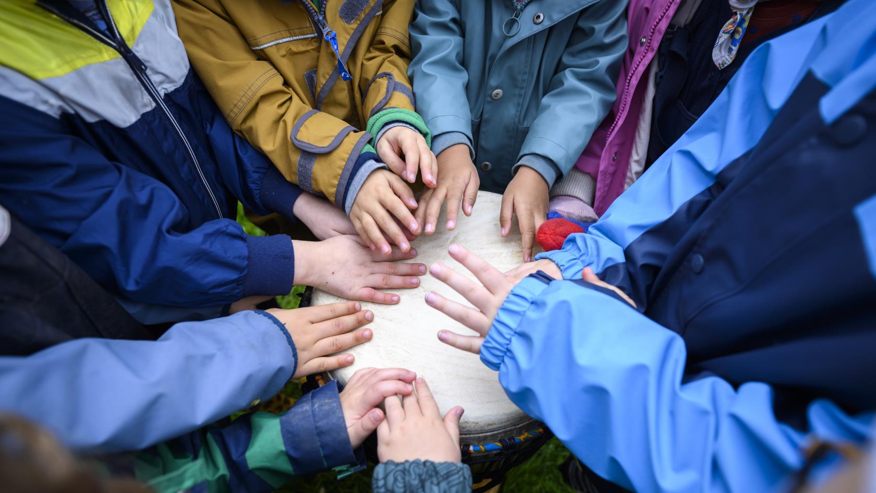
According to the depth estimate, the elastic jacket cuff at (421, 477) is 457 mm from the camera.
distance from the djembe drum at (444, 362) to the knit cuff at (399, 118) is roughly 296 mm
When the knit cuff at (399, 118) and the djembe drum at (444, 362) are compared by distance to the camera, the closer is the djembe drum.
